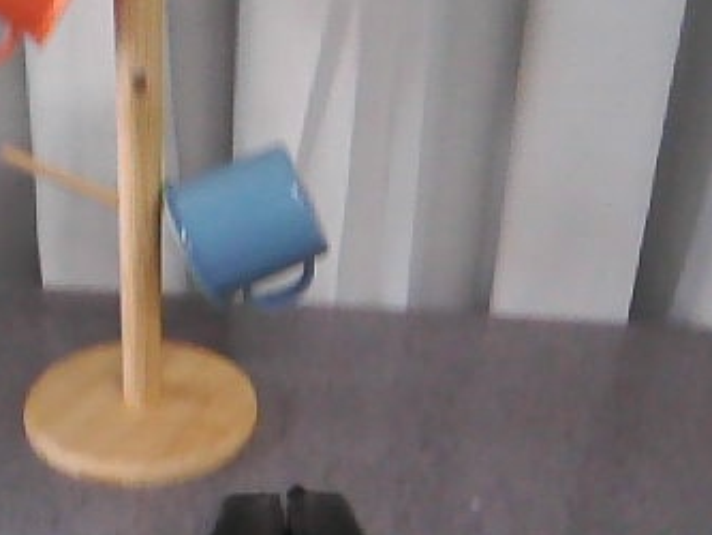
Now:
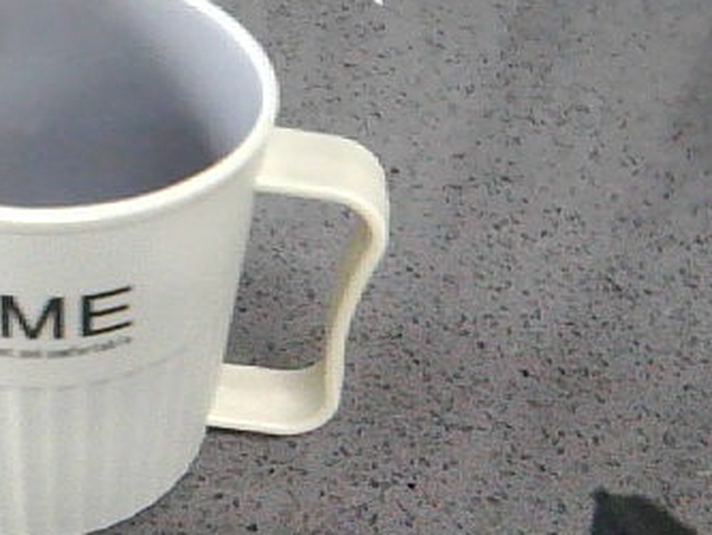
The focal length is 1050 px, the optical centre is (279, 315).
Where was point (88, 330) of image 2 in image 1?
out of view
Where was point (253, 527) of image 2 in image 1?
out of view
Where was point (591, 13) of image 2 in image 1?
[640, 504]
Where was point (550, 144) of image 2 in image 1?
out of view
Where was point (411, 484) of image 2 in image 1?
out of view
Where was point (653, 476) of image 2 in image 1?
out of view
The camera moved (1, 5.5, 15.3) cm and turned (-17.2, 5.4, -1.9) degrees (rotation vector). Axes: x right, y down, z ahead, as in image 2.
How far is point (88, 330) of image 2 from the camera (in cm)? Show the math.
Same point in image 1: out of view, so can't triangulate
Estimated depth ≈ 18.1 cm
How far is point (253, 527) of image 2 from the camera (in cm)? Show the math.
Same point in image 1: out of view, so can't triangulate
Estimated depth ≈ 24.1 cm
